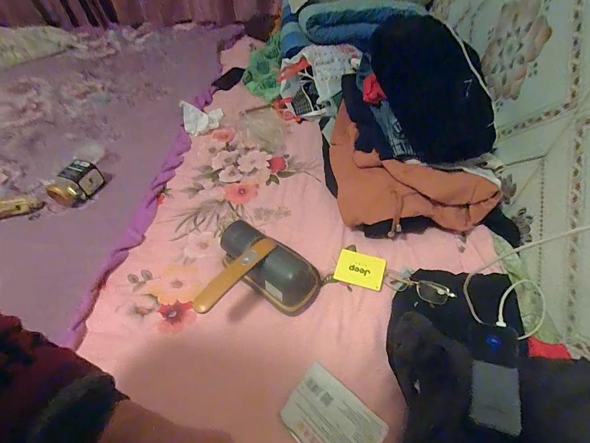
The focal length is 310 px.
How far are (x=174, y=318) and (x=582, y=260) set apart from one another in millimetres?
668

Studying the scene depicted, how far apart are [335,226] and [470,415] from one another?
1.262ft

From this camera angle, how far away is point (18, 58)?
57.13 inches

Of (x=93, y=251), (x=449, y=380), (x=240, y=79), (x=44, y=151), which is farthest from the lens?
(x=240, y=79)

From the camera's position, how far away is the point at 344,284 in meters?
0.594

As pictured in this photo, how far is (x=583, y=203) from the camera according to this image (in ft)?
1.518

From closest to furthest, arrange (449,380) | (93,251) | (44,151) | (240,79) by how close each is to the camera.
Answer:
(449,380) < (93,251) < (44,151) < (240,79)

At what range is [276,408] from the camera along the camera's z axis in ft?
1.527

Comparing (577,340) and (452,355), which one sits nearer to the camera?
(452,355)

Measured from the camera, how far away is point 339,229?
25.76 inches

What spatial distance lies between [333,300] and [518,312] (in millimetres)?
300

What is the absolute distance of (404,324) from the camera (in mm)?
490

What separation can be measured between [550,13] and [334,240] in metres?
0.538

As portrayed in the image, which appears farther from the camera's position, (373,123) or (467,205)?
(373,123)

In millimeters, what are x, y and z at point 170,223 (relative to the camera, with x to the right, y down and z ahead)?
(-291, 5, 724)

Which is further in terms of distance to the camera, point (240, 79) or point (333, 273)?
point (240, 79)

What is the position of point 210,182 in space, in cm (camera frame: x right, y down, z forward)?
(-23.2, -10.6, 85.3)

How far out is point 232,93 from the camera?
3.536 ft

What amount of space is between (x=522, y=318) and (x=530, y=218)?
182 mm

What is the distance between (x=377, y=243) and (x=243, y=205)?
332 mm

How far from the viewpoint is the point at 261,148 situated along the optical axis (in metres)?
0.904

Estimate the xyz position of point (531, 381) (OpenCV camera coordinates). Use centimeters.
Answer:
(29.8, 20.2, 39.2)

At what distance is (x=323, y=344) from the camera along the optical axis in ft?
1.768
